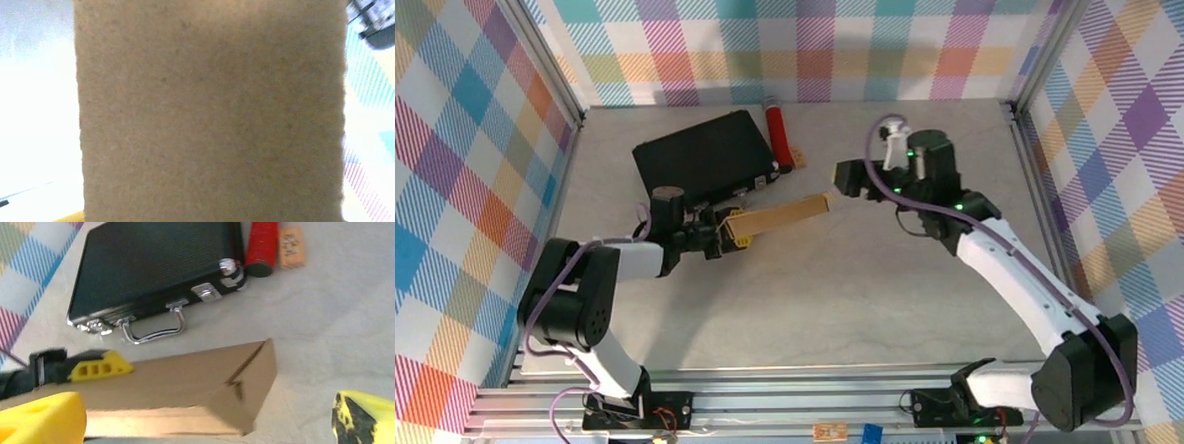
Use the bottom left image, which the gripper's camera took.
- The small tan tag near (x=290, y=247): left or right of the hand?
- right
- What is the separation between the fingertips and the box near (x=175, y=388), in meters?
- approximately 0.140 meters
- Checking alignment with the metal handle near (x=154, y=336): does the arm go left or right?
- left
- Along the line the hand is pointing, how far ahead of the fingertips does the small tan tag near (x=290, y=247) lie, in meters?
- approximately 0.319 meters
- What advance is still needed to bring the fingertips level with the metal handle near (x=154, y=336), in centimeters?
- approximately 30.9 centimeters
